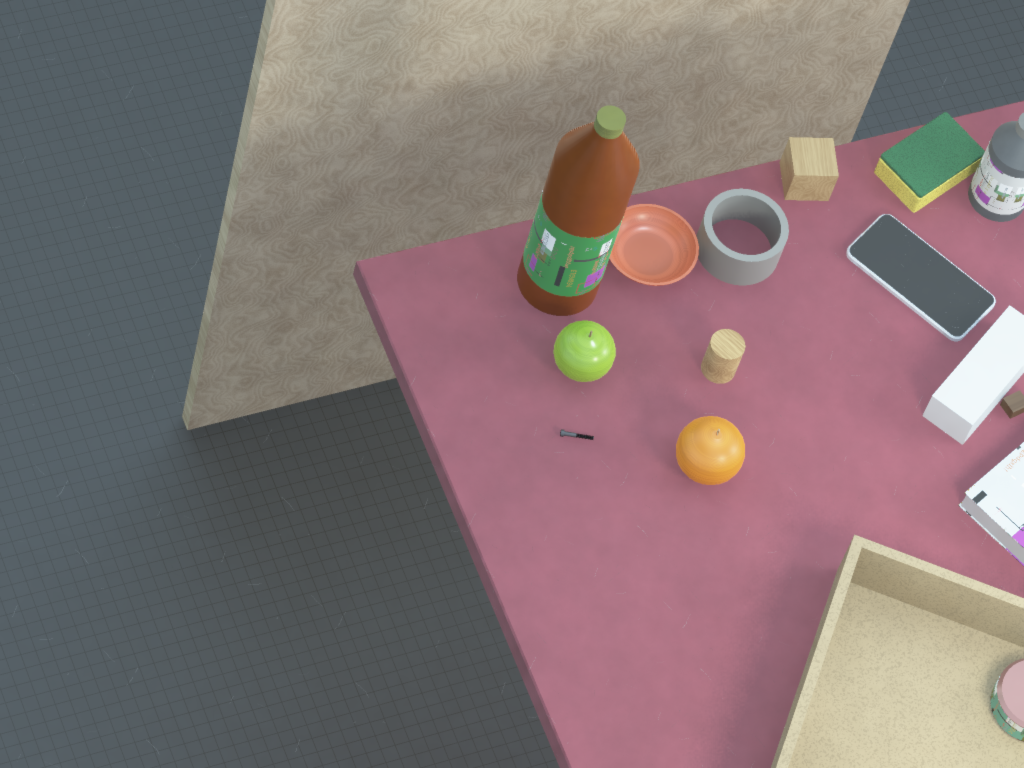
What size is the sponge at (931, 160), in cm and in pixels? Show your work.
Real size ≈ 11.0 cm
Edges: (890, 188), (969, 135)
Apparent size = sqrt((969 - 890)^2 + (188 - 135)^2) = 95 px
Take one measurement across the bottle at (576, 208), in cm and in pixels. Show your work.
Real size ≈ 8.6 cm
Edges: (541, 196), (620, 223)
Apparent size = sqrt((620 - 541)^2 + (223 - 196)^2) = 83 px
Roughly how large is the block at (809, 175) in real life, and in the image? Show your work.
Real size ≈ 6.8 cm
Edges: (809, 138), (809, 200)
Apparent size = 200 - 138 = 62 px
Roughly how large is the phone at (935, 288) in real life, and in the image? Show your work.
Real size ≈ 15.8 cm
Edges: (864, 232), (977, 322)
Apparent size = sqrt((977 - 864)^2 + (322 - 232)^2) = 144 px
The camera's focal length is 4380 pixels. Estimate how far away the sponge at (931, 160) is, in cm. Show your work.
Distance = focal length * real size / apparent size = 4380 * 11.0 / 95 = 507.2 cm
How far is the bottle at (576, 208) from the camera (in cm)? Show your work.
Distance = focal length * real size / apparent size = 4380 * 8.6 / 83 = 453.8 cm
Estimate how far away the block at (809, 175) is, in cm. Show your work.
Distance = focal length * real size / apparent size = 4380 * 6.8 / 62 = 480.4 cm
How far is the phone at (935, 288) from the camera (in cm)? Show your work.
Distance = focal length * real size / apparent size = 4380 * 15.8 / 144 = 480.6 cm
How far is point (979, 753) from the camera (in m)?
4.452
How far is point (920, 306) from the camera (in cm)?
471.5
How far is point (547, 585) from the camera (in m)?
4.472
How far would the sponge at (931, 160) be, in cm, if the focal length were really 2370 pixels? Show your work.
Distance = focal length * real size / apparent size = 2370 * 11.0 / 95 = 274.4 cm
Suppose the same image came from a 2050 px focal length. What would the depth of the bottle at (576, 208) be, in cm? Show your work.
Distance = focal length * real size / apparent size = 2050 * 8.6 / 83 = 212.4 cm
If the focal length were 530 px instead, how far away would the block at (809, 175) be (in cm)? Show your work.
Distance = focal length * real size / apparent size = 530 * 6.8 / 62 = 58.1 cm
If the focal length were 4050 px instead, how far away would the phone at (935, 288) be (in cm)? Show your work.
Distance = focal length * real size / apparent size = 4050 * 15.8 / 144 = 444.4 cm
